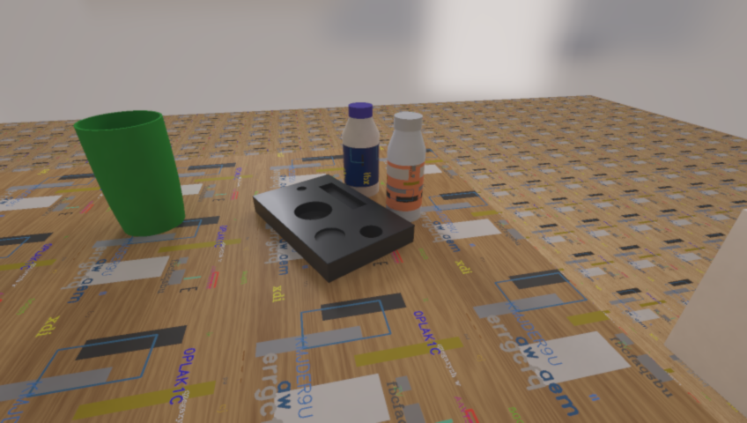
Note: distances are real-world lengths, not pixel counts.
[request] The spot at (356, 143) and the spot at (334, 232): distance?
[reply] 127mm
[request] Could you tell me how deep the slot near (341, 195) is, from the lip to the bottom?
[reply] 7mm
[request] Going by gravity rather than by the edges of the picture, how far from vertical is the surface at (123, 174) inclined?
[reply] 1 deg
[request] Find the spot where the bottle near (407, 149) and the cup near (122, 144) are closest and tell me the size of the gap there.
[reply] 232mm
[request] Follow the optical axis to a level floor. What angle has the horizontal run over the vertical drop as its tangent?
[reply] 60 deg
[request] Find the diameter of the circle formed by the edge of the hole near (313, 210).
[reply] 42mm
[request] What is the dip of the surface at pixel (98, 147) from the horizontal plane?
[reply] 90 deg
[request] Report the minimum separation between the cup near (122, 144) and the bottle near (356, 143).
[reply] 191mm
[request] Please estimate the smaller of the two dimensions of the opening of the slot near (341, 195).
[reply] 20mm
